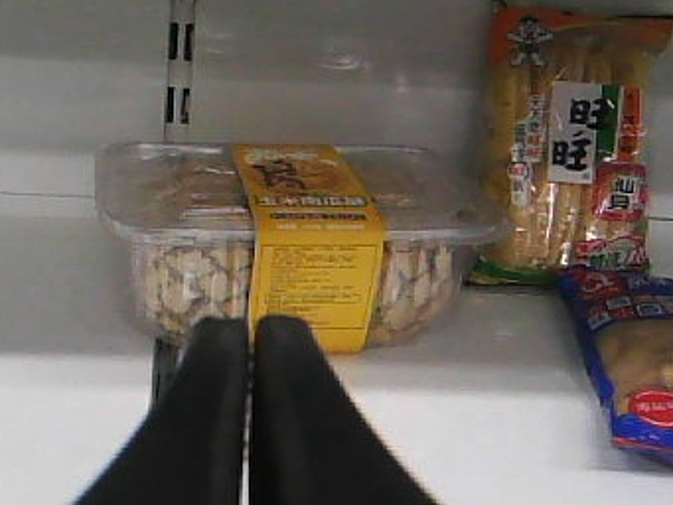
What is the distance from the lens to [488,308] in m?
0.668

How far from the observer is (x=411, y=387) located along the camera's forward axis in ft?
1.864

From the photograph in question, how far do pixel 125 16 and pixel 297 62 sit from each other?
0.428 feet

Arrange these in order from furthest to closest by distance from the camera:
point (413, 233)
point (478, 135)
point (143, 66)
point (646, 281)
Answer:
point (478, 135) → point (143, 66) → point (646, 281) → point (413, 233)

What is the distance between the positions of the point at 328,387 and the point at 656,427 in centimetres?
43.9

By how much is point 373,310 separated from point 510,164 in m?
0.182

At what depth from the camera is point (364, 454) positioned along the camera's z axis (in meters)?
0.088

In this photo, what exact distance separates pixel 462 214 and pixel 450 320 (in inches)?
3.55

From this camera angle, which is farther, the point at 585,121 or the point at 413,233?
the point at 585,121

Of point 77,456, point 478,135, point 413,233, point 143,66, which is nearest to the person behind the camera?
point 77,456

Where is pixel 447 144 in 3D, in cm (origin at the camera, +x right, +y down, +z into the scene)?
(8.5, -8.3, 75.5)

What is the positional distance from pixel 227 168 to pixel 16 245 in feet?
0.600

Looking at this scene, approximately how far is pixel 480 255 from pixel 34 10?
0.362 meters

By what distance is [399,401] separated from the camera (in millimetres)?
554

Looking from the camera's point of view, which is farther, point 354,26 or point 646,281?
point 354,26

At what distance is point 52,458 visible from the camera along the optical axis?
1.571 ft

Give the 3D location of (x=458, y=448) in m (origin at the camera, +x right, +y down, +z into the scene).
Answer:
(0.062, 0.099, 0.521)

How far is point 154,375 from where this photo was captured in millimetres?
561

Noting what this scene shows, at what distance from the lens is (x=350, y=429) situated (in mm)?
92

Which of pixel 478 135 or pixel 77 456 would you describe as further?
pixel 478 135

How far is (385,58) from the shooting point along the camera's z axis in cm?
72.1

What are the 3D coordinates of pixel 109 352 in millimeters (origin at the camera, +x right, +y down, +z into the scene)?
(-133, 59, 575)

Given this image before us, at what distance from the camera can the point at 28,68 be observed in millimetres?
692
